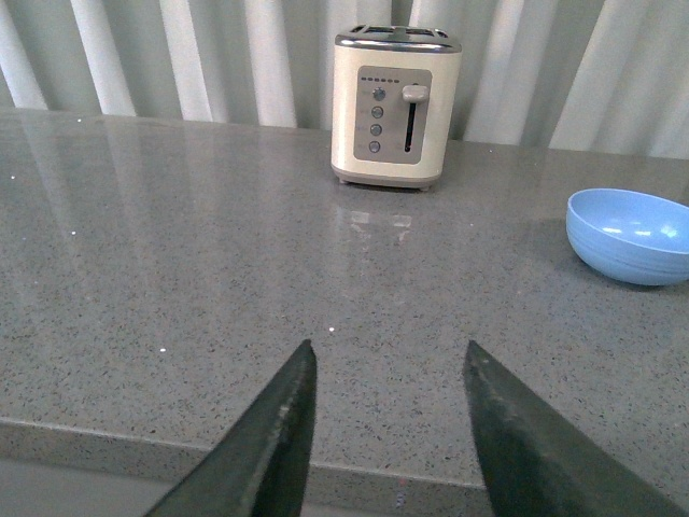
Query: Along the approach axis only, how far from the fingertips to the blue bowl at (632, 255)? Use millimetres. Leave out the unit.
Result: 236
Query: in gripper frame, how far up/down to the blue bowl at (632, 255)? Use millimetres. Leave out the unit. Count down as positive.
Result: +103
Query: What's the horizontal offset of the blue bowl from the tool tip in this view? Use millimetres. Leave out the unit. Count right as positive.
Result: +234
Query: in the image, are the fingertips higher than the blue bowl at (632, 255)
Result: no
